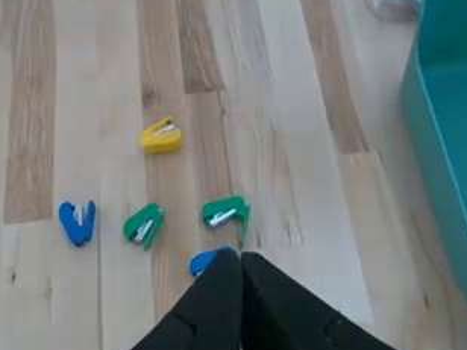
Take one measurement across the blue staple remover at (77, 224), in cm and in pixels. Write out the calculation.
Physical size ≈ 3.6 cm
Edges: (77, 206), (77, 246)
Size in the image = 246 - 206 = 40 px
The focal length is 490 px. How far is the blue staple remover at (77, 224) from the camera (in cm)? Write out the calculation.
Depth = focal length · physical size / size in the image = 490 · 3.6 / 40 = 44.1 cm
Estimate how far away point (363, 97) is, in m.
0.470
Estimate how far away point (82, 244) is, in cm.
42.9
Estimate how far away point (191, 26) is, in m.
0.518
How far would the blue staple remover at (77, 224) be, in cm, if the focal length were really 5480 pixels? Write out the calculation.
Depth = focal length · physical size / size in the image = 5480 · 3.6 / 40 = 493.2 cm
